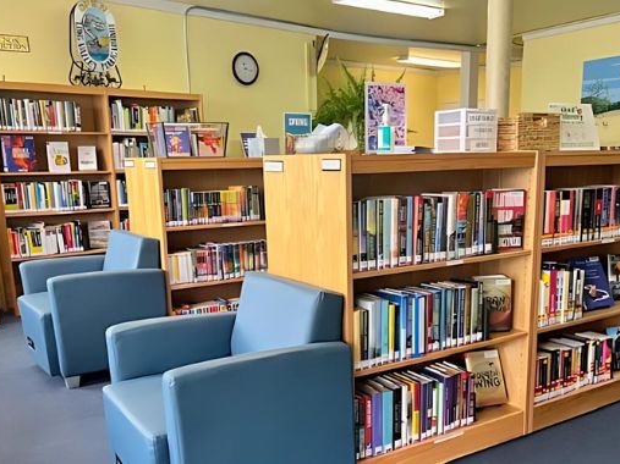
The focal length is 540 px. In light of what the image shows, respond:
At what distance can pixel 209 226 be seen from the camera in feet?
11.9

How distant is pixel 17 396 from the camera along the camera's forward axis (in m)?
3.15

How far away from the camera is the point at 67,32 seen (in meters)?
5.17

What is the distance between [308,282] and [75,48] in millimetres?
4173

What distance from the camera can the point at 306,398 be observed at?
1.91m

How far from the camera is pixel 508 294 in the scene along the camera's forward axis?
250 cm

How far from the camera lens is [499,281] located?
2484 millimetres

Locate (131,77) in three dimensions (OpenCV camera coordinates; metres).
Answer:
(-1.78, -1.55, 5.53)

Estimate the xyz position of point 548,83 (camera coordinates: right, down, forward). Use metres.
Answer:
(3.02, -1.88, 6.68)

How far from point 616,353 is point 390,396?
1.61m

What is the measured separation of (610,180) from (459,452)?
1.85 metres

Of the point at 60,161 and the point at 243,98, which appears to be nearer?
the point at 60,161

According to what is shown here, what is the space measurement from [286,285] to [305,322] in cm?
22

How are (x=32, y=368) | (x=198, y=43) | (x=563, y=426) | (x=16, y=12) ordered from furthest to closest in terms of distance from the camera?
(x=198, y=43) > (x=16, y=12) > (x=32, y=368) > (x=563, y=426)

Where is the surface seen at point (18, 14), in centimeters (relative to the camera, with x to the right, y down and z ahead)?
(-256, -193, 495)

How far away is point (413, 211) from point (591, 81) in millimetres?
5222

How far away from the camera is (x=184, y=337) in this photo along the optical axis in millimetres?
2371

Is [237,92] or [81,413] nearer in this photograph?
[81,413]

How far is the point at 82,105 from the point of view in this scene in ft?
17.1

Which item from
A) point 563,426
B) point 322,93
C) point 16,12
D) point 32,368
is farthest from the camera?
point 322,93

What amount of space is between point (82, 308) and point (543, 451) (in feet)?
8.33

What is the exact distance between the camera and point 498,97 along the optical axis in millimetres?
3336
